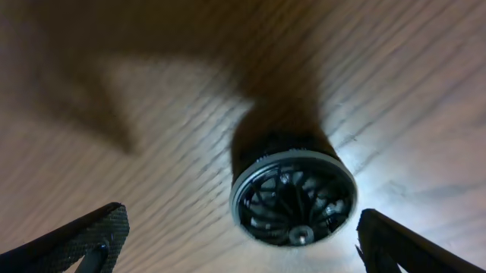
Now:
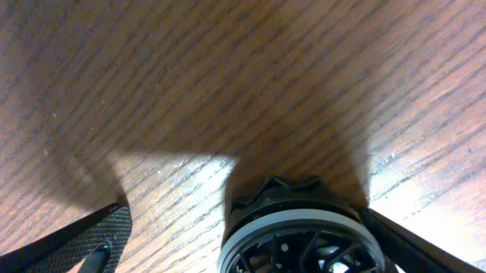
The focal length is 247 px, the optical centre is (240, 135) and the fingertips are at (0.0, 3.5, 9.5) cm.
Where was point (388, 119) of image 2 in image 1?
[351, 74]
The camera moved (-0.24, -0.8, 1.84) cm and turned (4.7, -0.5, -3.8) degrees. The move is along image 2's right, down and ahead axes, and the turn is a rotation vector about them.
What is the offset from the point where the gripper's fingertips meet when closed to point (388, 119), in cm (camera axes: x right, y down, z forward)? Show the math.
Match in image 1: (351, 74)
Lens distortion: small
With the camera's turn undone = (351, 74) rotated by (-4.7, 0.5, 3.8) degrees = (355, 102)
Parallax in x = 355 - 388 = -33 px
Pixels from centre = 355 - 240 = 115 px
Depth = (focal length · move right - pixels from centre · move ahead) / parallax = (247 · (-0.24) - 115 · 1.84) / (-33) = (-59.28 - 211.6) / (-33) = -270.88 / (-33) = 8.2 cm
Right of the camera = (x - centre x) · depth / focal length = (388 - 240) · 8.2 / 247 = 4.9 cm
Down from the camera = (y - centre y) · depth / focal length = (119 - 135) · 8.2 / 247 = -0.5 cm
Offset = (right, down, depth) - fingertips = (4.9, -0.5, 8.2) - (0.0, 3.5, 9.5) = (4.9, -4.0, -1.3) cm
Between the fingers? no
